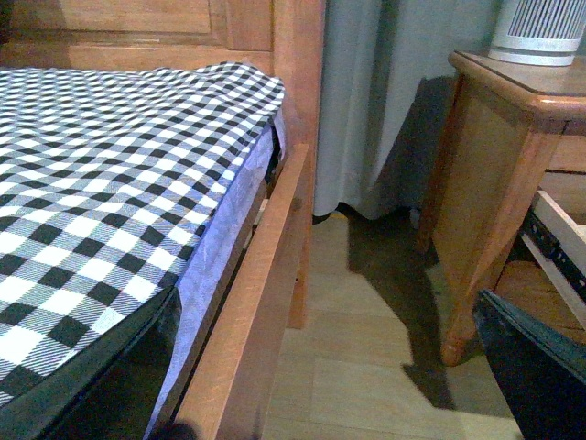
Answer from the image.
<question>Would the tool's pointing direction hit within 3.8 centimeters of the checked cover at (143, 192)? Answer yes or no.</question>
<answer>no</answer>
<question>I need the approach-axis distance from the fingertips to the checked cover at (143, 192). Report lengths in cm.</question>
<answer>Looks like 10 centimeters.</answer>
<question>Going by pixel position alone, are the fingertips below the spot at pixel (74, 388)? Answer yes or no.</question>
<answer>No.</answer>
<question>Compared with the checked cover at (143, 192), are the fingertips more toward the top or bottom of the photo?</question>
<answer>The fingertips are closer to the bottom edge than the checked cover at (143, 192).</answer>
